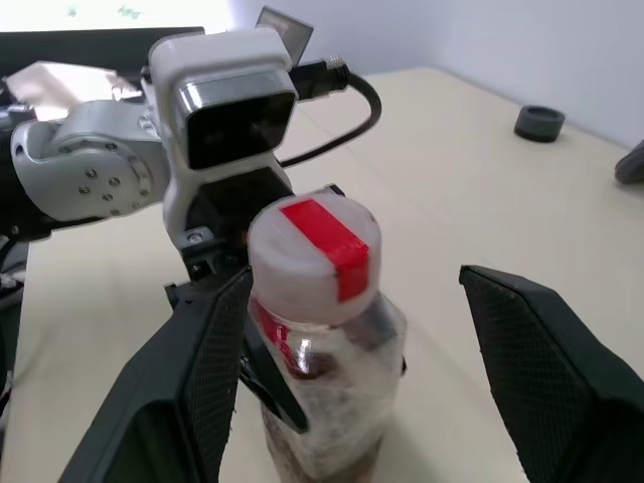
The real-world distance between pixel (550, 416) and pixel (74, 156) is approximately 22.1 centimetres.
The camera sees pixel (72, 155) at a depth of 19.7 centimetres.
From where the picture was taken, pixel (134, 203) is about 22.5 centimetres away.
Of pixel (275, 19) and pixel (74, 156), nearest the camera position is pixel (74, 156).
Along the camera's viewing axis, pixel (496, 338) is 8.5 centimetres out.
